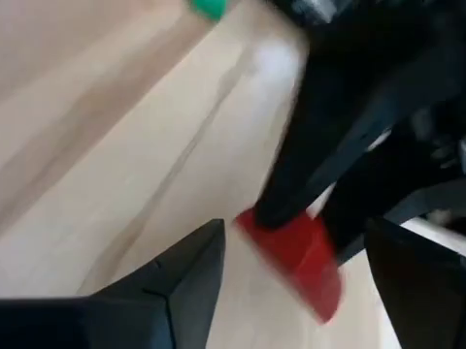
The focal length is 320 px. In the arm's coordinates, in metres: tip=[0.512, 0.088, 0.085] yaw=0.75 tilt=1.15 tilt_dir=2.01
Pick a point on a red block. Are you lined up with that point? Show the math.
Red block: pixel (297, 254)
Spot straight below the gripper: (291, 231)
Offset right in the image ~ -0.002 m
Offset up in the image ~ -0.011 m
Image right, in the arm's axes = (cos(yaw), sin(yaw)) = (cos(0.75), sin(0.75)) = (0.732, 0.682)
Image up, in the arm's axes = (-sin(yaw), cos(yaw)) = (-0.682, 0.732)
Move = offset right * image right + offset up * image up = -0.002 * (0.732, 0.682) + (-0.011) * (-0.682, 0.732) = (0.006, -0.009) m
New position = tip + move = (0.512, 0.088) + (0.006, -0.009) = (0.518, 0.079) m
Distance to move = sqrt(0.006**2 + (-0.009)**2) = 0.011 m
Lined up (within 0.02 m)? 0.011 < 0.02, so yes
